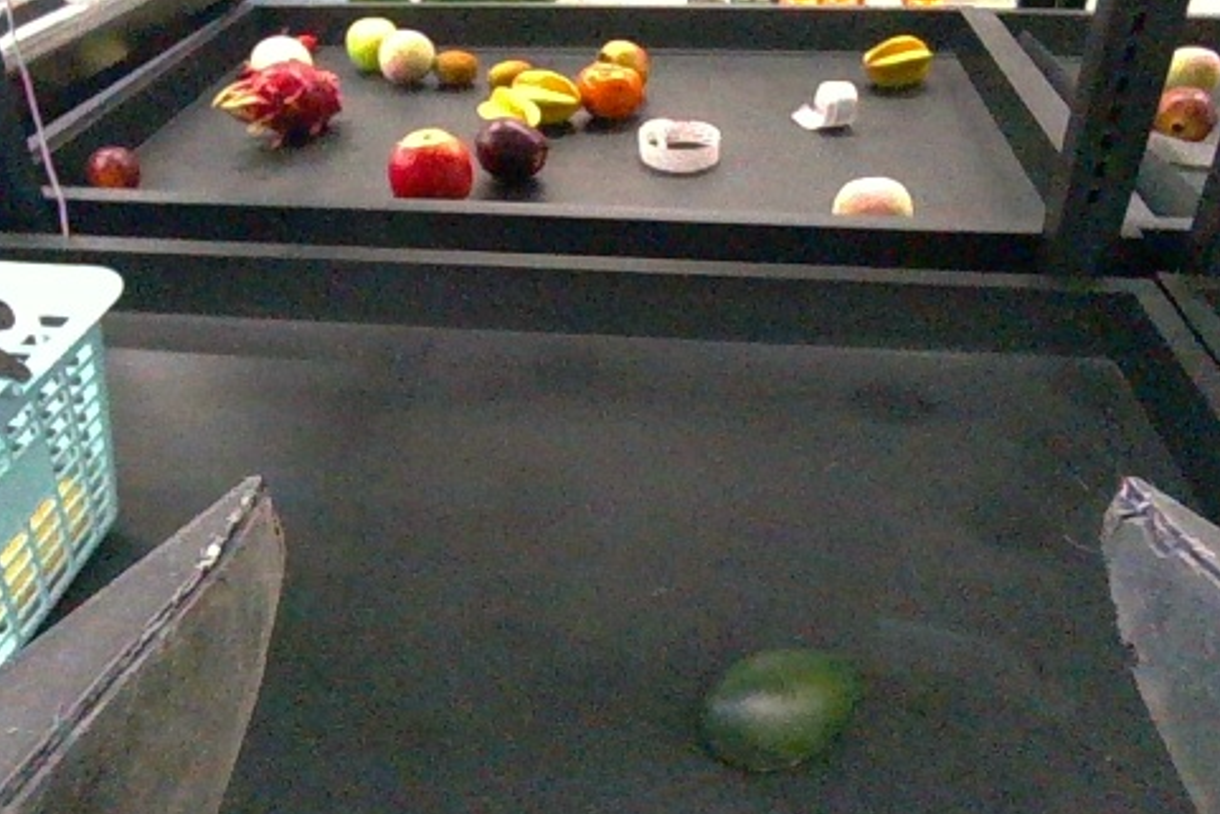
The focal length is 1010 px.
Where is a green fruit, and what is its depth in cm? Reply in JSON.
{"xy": [779, 706], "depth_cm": 52.9}
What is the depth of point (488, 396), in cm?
83.1
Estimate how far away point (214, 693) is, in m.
0.085
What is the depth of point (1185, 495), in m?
0.703
